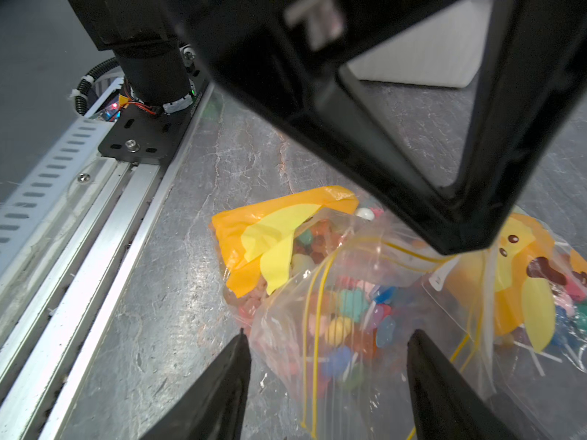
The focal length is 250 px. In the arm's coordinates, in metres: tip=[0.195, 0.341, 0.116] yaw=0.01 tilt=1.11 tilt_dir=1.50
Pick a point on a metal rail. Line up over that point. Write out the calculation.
Metal rail: at (117, 227)
Going straight down, the gripper lands at: (305, 378)
Offset right in the image ≈ -0.175 m
Offset up in the image ≈ 0.105 m
Image right, in the arm's axes = (cos(yaw), sin(yaw)) = (cos(0.01), sin(0.01)) = (1.000, 0.010)
Image up, in the arm's axes = (-sin(yaw), cos(yaw)) = (-0.010, 1.000)
Move = offset right × image right + offset up × image up = -0.175 × (1.000, 0.010) + 0.105 × (-0.010, 1.000) = (-0.176, 0.103) m
Goal = tip + move = (0.195, 0.341) + (-0.176, 0.103) = (0.019, 0.444) m
Length of the move = √((-0.176)² + 0.103²) = 0.204 m
Lined up before the move (within 0.02 m)? 0.204 ≥ 0.02, so no
